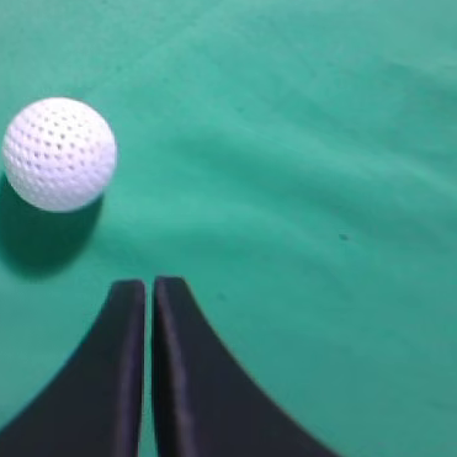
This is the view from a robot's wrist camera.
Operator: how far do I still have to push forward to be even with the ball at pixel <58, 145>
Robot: Along the gripper's pointing direction, the ball at pixel <58, 145> lies ahead of the fingertips by 88 millimeters.
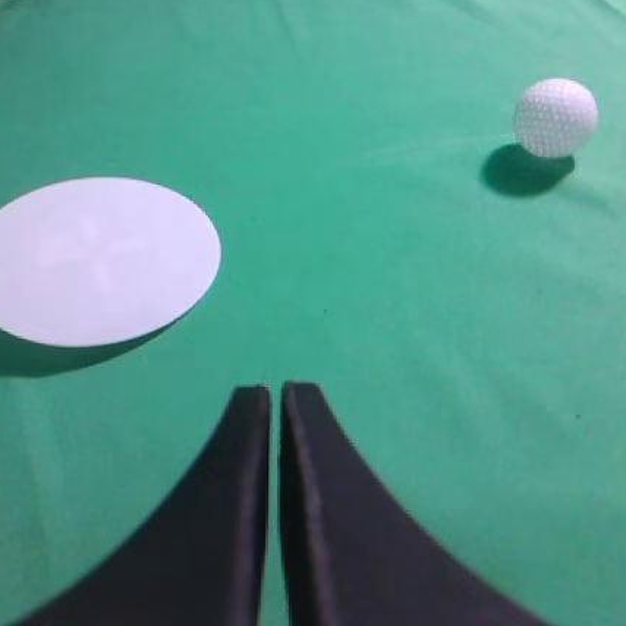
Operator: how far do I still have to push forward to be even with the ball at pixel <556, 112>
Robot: Along the gripper's pointing direction, the ball at pixel <556, 112> lies ahead of the fingertips by 258 millimeters.
